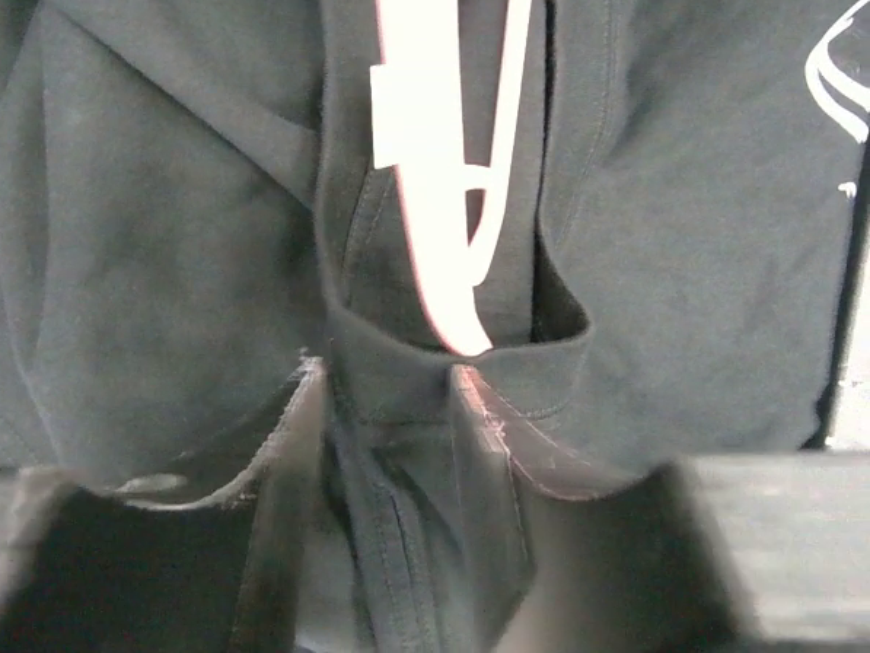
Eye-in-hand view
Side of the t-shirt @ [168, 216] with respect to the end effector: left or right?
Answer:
Left.
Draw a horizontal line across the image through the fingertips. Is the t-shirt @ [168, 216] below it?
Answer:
No.
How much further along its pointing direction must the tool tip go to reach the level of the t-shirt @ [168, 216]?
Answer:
About 1.5 inches.
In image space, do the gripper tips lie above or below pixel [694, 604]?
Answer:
Above.
